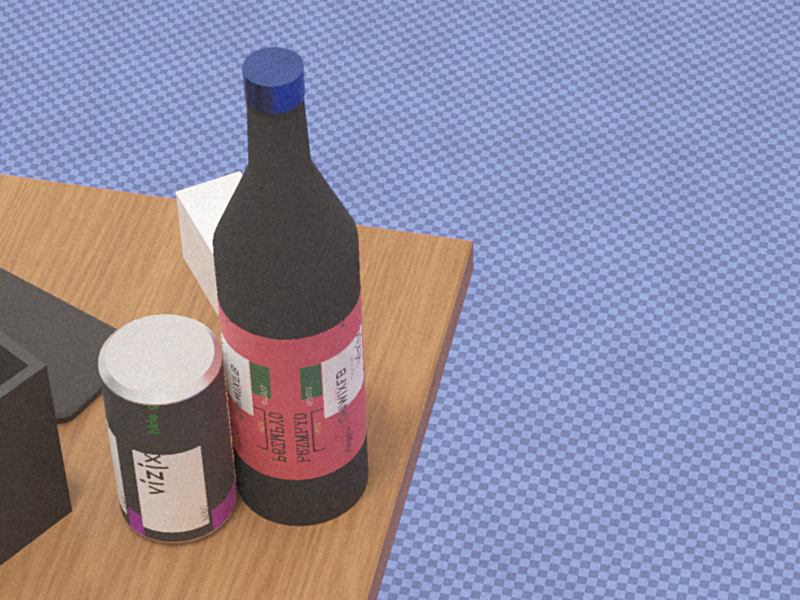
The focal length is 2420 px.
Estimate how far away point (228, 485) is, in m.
1.340
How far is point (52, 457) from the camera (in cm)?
132.6
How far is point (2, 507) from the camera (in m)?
1.313
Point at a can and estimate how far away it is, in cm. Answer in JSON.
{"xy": [168, 427], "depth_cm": 127.5}
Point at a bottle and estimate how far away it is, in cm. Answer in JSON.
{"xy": [290, 314], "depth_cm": 123.6}
